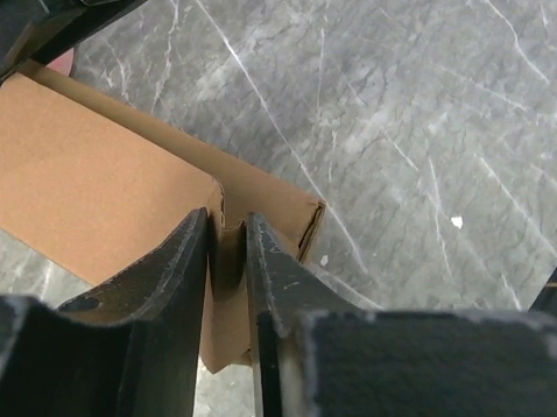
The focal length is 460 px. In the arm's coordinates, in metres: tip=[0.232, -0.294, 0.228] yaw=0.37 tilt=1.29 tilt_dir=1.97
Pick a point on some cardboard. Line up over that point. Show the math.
Cardboard: pixel (73, 170)
Going straight down, the gripper lands at: (267, 302)
Gap right in the image ≈ -0.070 m
Gap up in the image ≈ 0.030 m
Image right, in the arm's axes = (cos(yaw), sin(yaw)) = (cos(0.37), sin(0.37)) = (0.932, 0.362)
Image up, in the arm's axes = (-sin(yaw), cos(yaw)) = (-0.362, 0.932)
Move = gap right × image right + gap up × image up = -0.070 × (0.932, 0.362) + 0.030 × (-0.362, 0.932) = (-0.076, 0.003) m
New position = tip + move = (0.232, -0.294) + (-0.076, 0.003) = (0.156, -0.291) m
Distance to move = √((-0.076)² + 0.003²) = 0.076 m
Already lined up (within 0.02 m)? 0.076 ≥ 0.02, so no
